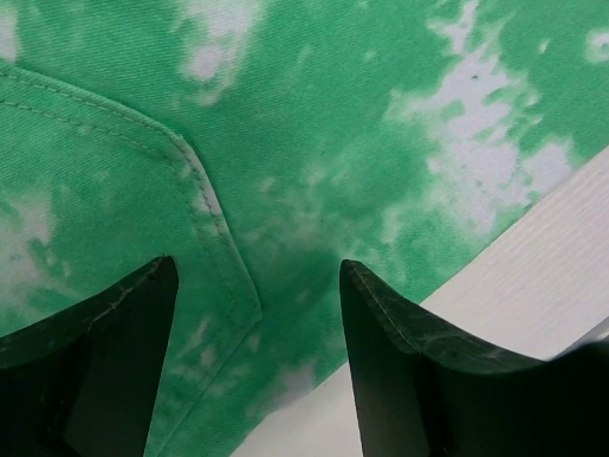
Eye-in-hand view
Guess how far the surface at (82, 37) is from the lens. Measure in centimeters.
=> 10.9 cm, roughly.
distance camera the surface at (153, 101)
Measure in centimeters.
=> Estimated at 11.9 cm.
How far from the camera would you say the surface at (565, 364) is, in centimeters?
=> Depth: 4.1 cm.
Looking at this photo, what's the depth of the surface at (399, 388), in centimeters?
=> Somewhere near 8.1 cm.
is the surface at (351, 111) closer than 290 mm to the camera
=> yes
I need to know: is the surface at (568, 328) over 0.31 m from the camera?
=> no
